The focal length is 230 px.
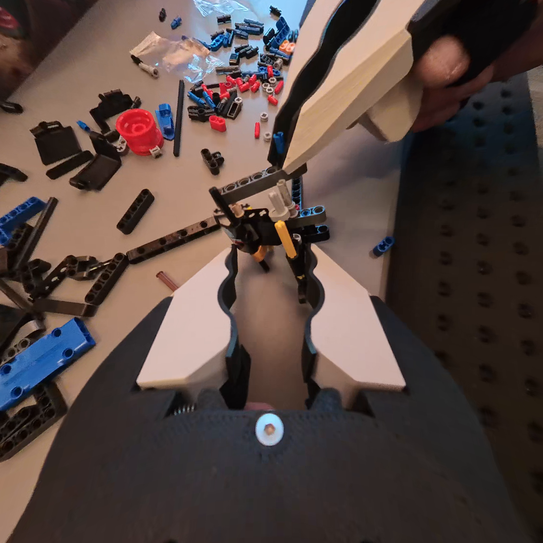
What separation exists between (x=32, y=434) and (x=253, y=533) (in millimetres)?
166

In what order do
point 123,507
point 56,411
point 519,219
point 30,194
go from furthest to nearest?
1. point 30,194
2. point 519,219
3. point 56,411
4. point 123,507

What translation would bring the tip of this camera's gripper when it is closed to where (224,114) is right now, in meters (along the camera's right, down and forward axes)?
(-0.044, -0.132, 0.062)

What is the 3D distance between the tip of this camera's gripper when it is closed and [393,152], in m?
0.15

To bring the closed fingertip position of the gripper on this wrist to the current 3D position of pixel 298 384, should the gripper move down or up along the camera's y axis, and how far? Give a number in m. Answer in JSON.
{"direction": "down", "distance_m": 0.086}

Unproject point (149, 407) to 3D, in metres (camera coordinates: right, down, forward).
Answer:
(-0.030, 0.034, 0.057)

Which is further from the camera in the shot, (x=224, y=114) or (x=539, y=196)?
(x=224, y=114)

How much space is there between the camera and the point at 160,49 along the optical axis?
246mm

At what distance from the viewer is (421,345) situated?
72 mm

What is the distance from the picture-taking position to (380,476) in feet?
0.14

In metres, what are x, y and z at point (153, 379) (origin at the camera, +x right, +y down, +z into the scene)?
(-0.033, 0.030, 0.063)

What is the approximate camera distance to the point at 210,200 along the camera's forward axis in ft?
0.61

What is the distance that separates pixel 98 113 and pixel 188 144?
0.287ft

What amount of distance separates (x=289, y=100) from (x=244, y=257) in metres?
0.10

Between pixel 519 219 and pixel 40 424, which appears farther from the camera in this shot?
pixel 519 219

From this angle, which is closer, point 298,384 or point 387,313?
point 387,313

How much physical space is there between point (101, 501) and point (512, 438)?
0.576 ft

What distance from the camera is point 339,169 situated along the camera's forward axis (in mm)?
198

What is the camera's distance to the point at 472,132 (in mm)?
185

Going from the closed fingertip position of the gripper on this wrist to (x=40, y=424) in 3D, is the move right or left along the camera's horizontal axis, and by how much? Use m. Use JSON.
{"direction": "left", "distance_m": 0.135}

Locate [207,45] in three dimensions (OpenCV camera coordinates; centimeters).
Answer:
(-6.9, -24.3, 24.5)

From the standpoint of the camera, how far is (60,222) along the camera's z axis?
180 millimetres

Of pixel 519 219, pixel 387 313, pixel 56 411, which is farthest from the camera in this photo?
pixel 519 219

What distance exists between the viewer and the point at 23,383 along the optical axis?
5.34 inches

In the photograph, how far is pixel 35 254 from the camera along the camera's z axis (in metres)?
0.17

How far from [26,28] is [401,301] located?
420 mm

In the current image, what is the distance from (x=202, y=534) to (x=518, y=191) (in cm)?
25.2
